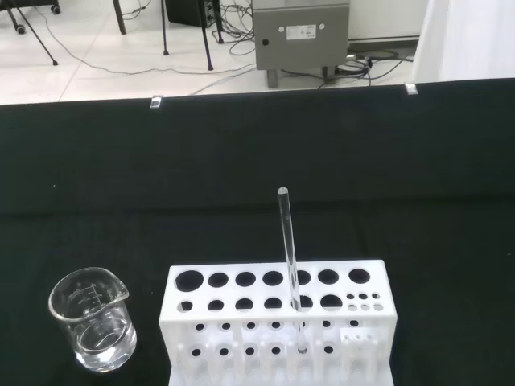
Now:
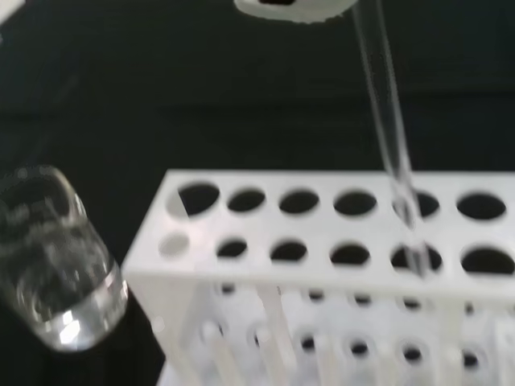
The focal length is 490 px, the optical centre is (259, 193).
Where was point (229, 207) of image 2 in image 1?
[209, 284]
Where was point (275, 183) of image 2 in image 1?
[232, 270]
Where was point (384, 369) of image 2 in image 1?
[290, 355]
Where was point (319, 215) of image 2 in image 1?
[256, 285]
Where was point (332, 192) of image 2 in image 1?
[262, 273]
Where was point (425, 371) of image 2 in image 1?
[308, 356]
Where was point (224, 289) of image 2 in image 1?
[197, 327]
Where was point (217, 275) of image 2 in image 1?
[211, 319]
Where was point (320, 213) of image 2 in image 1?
[256, 284]
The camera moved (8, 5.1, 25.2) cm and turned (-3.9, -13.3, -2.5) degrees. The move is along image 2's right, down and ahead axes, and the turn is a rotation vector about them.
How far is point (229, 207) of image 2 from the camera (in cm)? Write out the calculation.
Same point in image 1: (209, 284)
Lens distortion: small
With the camera's turn undone = (209, 284) rotated by (3.9, 13.3, 2.5) degrees = (320, 250)
Parallax in x = 320 − 229 = 91 px
Pixels from centre = 320 − 259 = 61 px
Depth = (focal length × move right − pixels from centre × move ahead) / parallax = (490 × 8 − 61 × 25.2) / 91 = (3920 − 1537.2) / 91 = 2382.8 / 91 = 26.2 cm
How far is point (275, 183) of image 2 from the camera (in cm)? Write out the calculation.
Same point in image 1: (232, 270)
Lens distortion: small
With the camera's turn undone = (232, 270) rotated by (3.9, 13.3, 2.5) degrees = (344, 238)
Parallax in x = 344 − 275 = 69 px
Pixels from centre = 344 − 259 = 85 px
Depth = (focal length × move right − pixels from centre × move ahead) / parallax = (490 × 8 − 85 × 25.2) / 69 = (3920 − 2142) / 69 = 1778 / 69 = 25.8 cm
